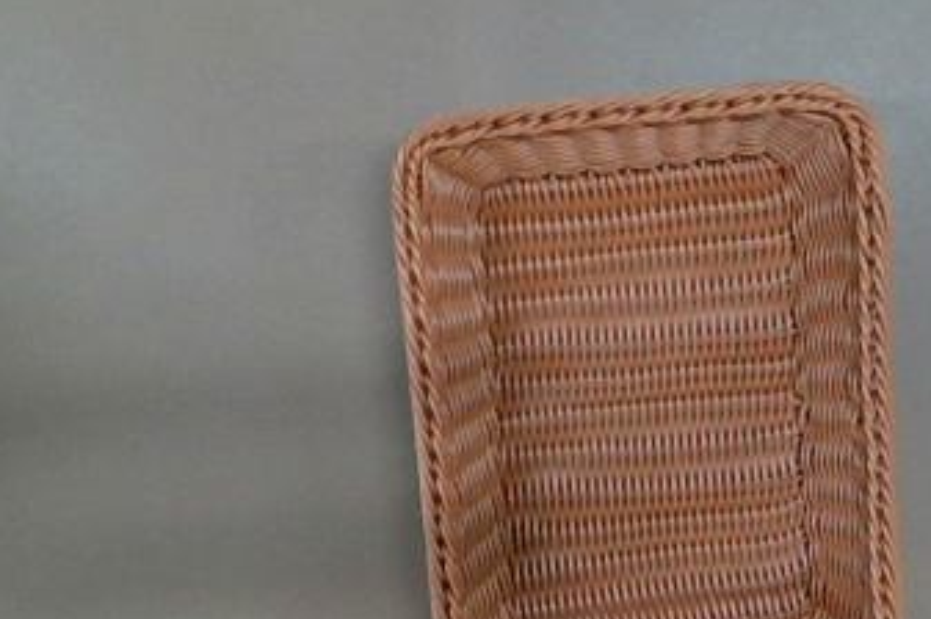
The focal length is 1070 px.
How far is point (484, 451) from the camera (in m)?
0.594
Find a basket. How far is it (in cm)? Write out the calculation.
Location: (874, 396)
Opposite edges: (418, 443), (891, 401)
Size in pixels = √((891 - 418)² + (443 - 401)²) = 475 px
True size ≈ 24.1 cm
Depth = focal length · true size / size in pixels = 1070 · 24.1 / 475 = 54.3 cm
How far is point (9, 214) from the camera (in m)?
0.597
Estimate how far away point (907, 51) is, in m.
0.573
